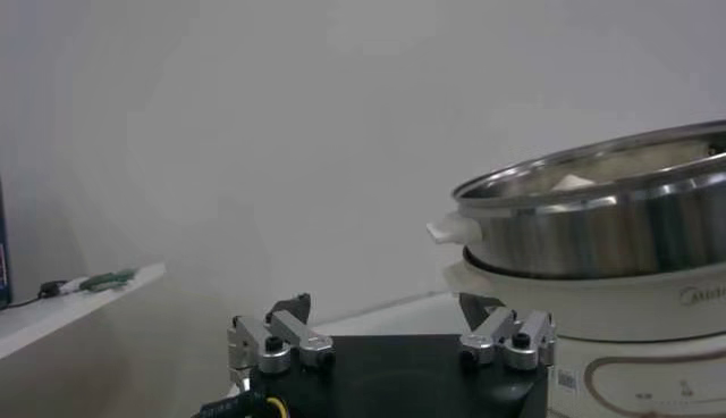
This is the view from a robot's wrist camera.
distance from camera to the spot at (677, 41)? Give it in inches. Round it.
around 26 inches

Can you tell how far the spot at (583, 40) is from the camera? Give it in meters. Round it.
around 0.66 meters

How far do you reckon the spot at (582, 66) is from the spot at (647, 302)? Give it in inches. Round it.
around 21 inches

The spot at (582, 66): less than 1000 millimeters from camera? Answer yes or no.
yes

